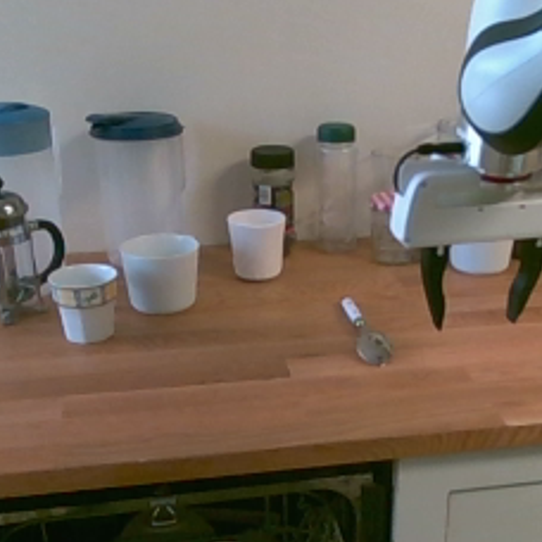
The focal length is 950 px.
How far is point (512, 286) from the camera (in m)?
0.990
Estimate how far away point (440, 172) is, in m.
0.881
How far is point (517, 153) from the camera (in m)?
0.746
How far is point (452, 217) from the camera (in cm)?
90.7
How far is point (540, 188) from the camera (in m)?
0.917
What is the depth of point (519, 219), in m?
0.926
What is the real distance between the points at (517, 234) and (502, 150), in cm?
19.6
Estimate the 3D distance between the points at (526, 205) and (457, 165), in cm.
8.3
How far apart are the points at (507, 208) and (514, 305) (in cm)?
11.8
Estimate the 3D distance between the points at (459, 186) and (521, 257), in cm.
11.7
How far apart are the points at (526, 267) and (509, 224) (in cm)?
5.9
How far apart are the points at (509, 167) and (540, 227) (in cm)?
9.4
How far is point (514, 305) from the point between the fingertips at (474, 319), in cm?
4.4
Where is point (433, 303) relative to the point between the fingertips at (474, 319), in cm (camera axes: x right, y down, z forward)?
-4.7, -1.5, -3.6
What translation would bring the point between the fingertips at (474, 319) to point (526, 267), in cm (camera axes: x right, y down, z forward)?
4.8, -5.2, -3.0
